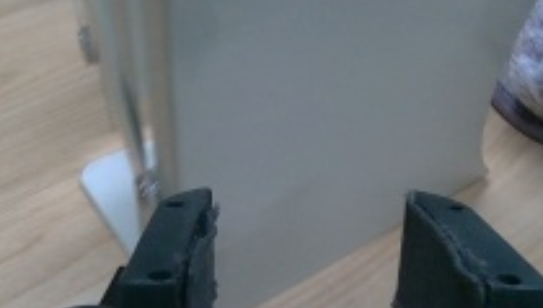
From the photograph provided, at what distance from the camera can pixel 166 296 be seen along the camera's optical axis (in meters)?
0.071

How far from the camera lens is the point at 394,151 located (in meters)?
0.181

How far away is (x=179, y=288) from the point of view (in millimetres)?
73

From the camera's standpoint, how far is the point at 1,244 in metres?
0.179

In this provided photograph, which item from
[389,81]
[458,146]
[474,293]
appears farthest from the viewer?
[458,146]

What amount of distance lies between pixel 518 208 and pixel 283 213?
10.7 centimetres

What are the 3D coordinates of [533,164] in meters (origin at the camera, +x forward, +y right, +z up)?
(0.238, 0.109, -0.005)

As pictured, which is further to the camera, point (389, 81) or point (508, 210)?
point (508, 210)

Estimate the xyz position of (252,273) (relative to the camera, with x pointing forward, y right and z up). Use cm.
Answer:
(16.5, -0.6, -3.5)

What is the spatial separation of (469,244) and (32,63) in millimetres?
236

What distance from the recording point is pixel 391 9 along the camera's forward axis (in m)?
0.145

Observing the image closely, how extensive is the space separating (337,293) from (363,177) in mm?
38

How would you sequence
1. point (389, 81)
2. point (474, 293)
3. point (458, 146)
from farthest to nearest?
point (458, 146) → point (389, 81) → point (474, 293)

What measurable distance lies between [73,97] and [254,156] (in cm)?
13.5

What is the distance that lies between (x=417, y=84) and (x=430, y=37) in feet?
0.049

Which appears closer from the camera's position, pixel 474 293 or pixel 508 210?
pixel 474 293

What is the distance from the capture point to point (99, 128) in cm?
22.9

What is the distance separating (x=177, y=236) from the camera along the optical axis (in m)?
0.083

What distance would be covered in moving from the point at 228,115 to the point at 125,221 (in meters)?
0.083

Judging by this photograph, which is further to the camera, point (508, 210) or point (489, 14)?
point (508, 210)

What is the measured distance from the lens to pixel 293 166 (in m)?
0.154

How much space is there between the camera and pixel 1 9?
0.294 m

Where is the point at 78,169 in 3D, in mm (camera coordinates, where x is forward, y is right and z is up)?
(209, -73, -6)
